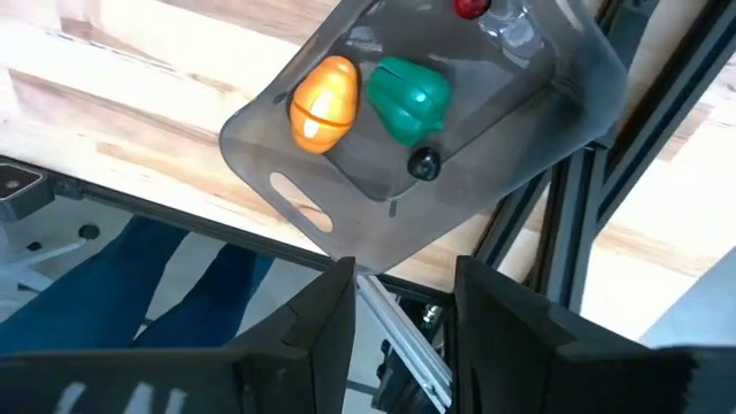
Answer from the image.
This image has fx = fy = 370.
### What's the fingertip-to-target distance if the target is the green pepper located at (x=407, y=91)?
15.2 centimetres

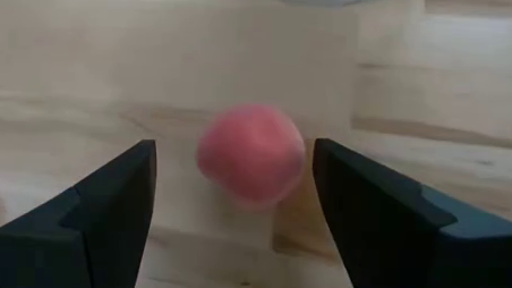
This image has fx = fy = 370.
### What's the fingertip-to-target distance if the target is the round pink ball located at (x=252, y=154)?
0.9 centimetres

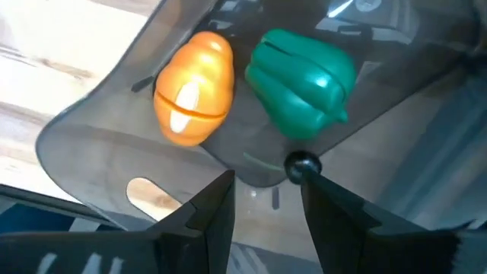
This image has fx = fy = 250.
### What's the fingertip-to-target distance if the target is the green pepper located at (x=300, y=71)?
5.0 centimetres

